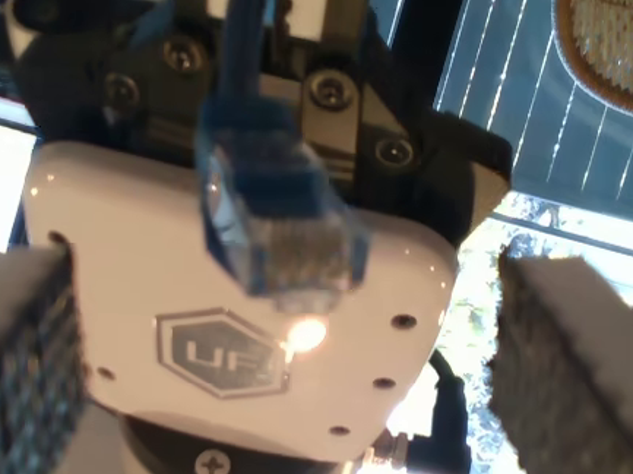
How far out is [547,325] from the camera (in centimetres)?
10.2

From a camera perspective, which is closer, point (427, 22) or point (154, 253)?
point (154, 253)

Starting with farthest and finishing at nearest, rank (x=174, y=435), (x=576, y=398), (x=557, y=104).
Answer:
(x=557, y=104)
(x=174, y=435)
(x=576, y=398)

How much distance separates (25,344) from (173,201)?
98 millimetres

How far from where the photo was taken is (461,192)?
7.92 inches

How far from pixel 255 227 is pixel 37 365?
3.2 cm

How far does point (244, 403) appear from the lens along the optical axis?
0.246m

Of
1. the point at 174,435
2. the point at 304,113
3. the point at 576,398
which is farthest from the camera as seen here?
the point at 174,435

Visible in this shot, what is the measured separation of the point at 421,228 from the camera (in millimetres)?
201

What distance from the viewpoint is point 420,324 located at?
0.209 metres

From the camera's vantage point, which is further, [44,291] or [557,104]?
[557,104]

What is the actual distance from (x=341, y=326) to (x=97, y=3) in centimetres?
10.4

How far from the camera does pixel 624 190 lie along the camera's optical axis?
274.2 centimetres

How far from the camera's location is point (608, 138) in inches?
109.13

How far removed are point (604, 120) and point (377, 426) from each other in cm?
270.3

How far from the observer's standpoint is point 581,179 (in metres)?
2.816

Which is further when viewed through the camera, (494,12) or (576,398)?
(494,12)

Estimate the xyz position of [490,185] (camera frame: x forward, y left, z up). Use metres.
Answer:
(0.199, -0.039, 0.011)

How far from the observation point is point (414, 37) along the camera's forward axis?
294.9cm

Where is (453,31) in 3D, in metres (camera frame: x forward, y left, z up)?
(2.950, -0.447, 0.668)

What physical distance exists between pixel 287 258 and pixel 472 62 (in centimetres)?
296.1

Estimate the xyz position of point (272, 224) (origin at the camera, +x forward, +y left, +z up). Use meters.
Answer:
(0.091, 0.004, 0.001)

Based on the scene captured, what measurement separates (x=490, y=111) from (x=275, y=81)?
2823 millimetres
